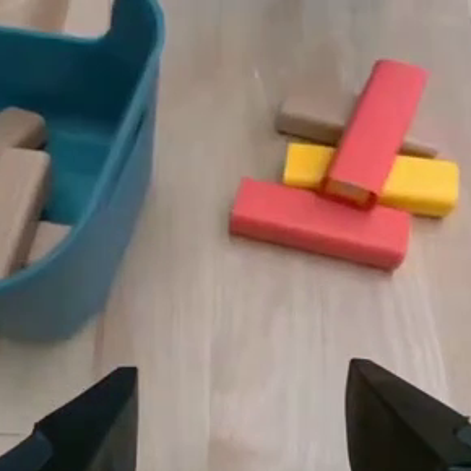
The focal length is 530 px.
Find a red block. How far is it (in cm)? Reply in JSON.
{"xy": [387, 103], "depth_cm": 23.1}
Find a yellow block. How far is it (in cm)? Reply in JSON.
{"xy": [419, 189], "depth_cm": 22.8}
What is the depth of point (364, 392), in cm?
9.1
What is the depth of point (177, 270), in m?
0.236
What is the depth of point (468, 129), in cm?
25.7
